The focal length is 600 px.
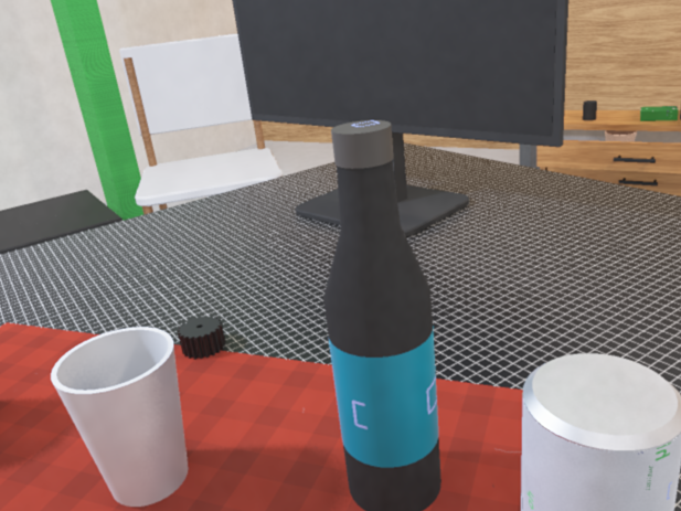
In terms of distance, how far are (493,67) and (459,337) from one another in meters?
0.32

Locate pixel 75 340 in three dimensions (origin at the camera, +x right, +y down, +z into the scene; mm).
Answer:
(-271, 87, 611)

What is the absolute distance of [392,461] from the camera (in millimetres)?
343

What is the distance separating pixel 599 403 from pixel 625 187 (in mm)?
688

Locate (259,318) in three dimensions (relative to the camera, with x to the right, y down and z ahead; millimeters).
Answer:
(-83, 65, 612)

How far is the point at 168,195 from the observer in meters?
1.73

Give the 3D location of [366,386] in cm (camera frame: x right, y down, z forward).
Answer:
(1.4, 7.1, 32.5)

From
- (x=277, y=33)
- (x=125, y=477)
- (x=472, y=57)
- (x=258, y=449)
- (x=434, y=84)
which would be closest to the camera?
(x=125, y=477)

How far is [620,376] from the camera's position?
0.878ft

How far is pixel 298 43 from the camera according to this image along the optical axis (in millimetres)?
874

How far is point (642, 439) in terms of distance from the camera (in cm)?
23.3

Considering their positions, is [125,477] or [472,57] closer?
[125,477]

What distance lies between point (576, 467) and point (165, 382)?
0.24 metres

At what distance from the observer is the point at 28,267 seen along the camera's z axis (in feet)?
2.68

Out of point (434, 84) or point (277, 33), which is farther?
point (277, 33)

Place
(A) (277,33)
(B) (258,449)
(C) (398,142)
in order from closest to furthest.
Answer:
(B) (258,449) → (C) (398,142) → (A) (277,33)

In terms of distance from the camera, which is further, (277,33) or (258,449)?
(277,33)

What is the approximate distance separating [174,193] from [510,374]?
1424 mm

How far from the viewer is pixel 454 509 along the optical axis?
0.36m

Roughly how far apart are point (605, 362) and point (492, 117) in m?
0.47

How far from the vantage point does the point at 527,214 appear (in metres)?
0.80

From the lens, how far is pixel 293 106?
93.2 centimetres

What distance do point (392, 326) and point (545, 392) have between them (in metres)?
0.08
